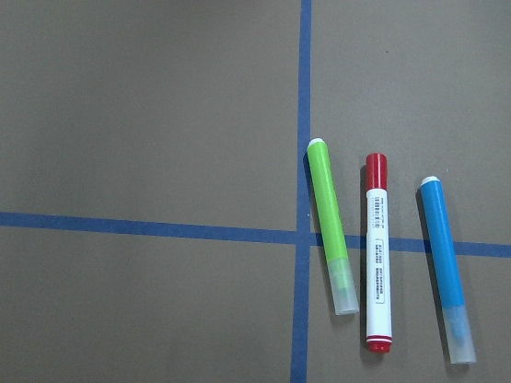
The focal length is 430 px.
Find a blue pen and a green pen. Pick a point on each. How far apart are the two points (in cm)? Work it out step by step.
Blue pen: at (458, 338), depth ~ 26.9 cm
Green pen: at (334, 243), depth ~ 28.9 cm
Offset across the image ~ 9.7 cm
Depth offset = 28.9 - 26.9 = 2.0 cm
Distance = sqrt(offset across the image**2 + depth offset**2) = sqrt(9.7**2 + 2.0**2) = 9.9 cm
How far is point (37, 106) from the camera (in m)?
0.326
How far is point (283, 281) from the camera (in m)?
0.286
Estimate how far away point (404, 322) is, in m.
0.281
